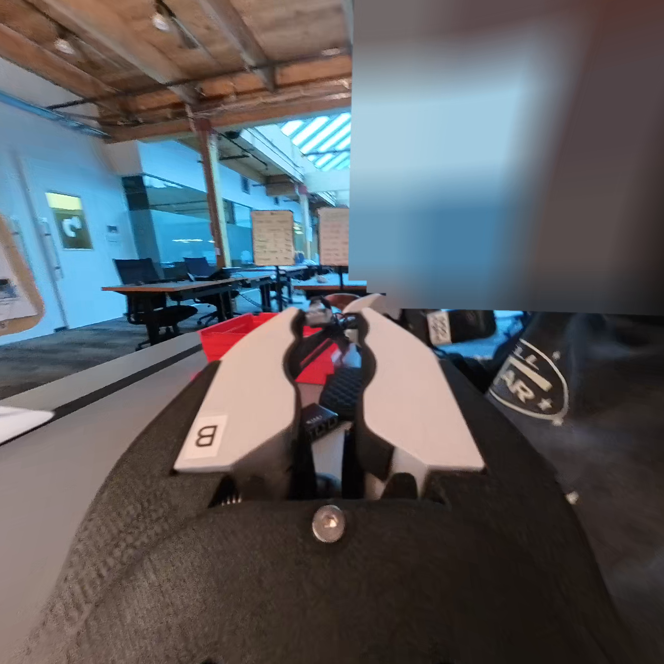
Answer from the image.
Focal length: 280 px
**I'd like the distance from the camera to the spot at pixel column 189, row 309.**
3.05 metres

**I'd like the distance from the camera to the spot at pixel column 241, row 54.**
3.14 metres

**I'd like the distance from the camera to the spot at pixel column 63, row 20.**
2.95 metres

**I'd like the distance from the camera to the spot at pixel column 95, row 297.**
4.57 metres

